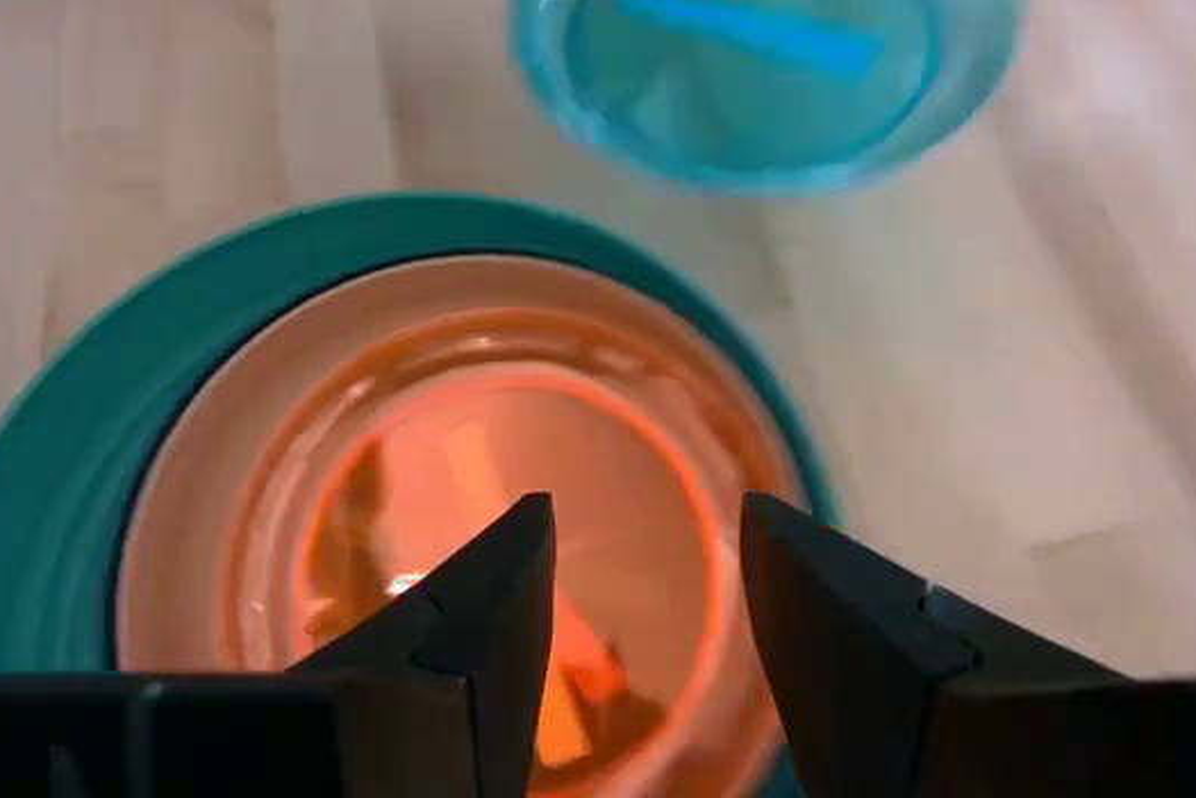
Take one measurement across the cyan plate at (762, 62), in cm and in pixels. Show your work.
Real size ~ 21.0 cm
Edge pixels: (530, 86), (997, 86)
Apparent size = 997 - 530 = 467 px
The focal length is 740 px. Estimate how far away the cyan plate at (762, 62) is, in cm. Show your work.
Distance = focal length * real size / apparent size = 740 * 21.0 / 467 = 33.3 cm
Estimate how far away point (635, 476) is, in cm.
22.7
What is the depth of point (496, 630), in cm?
6.5
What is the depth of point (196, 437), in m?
0.212
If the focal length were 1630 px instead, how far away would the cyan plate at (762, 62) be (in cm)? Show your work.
Distance = focal length * real size / apparent size = 1630 * 21.0 / 467 = 73.3 cm
